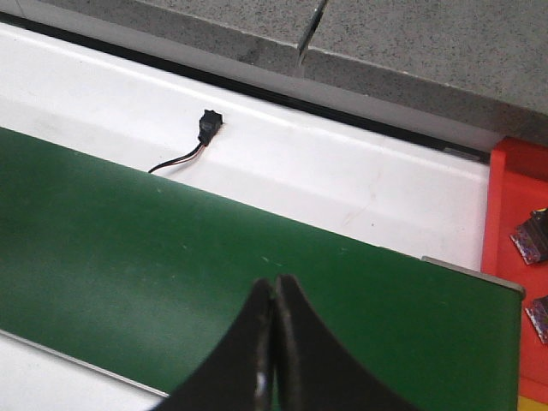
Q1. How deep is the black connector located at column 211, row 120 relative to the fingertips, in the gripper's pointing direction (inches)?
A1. It's 14.0in.

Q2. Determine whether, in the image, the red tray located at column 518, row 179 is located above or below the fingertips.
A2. The red tray located at column 518, row 179 appears above the fingertips in the image.

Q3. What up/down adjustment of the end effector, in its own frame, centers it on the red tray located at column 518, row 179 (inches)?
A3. In the gripper's frame, the vertical correction needed to align with the red tray located at column 518, row 179 is 2.6in down.

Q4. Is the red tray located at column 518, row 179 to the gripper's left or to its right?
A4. Right.

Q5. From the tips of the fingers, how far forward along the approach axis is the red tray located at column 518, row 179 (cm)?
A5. Looks like 31.6cm.

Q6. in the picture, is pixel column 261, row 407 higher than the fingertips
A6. No.

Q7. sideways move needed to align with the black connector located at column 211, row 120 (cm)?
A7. 6.6cm left to line up with the black connector located at column 211, row 120.

